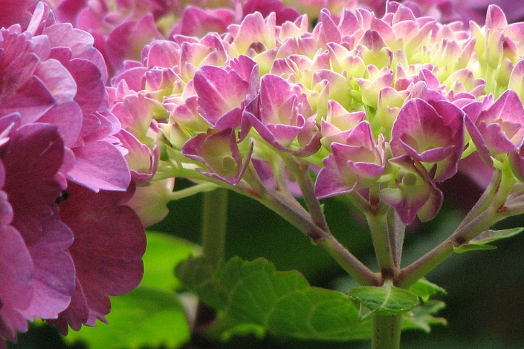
Of the point at (32, 222) and the point at (296, 307), the one farther from the camera is the point at (296, 307).
The estimated depth of the green flower stem at (312, 231) from the camera is 13 in.
Along the camera's viewing axis, the point at (85, 203) is 13 in out.
The distance between the lens and the point at (82, 240) is 13 in.
Measured point to point, the point at (82, 240) and the green flower stem at (312, 231) are 2 in apart.
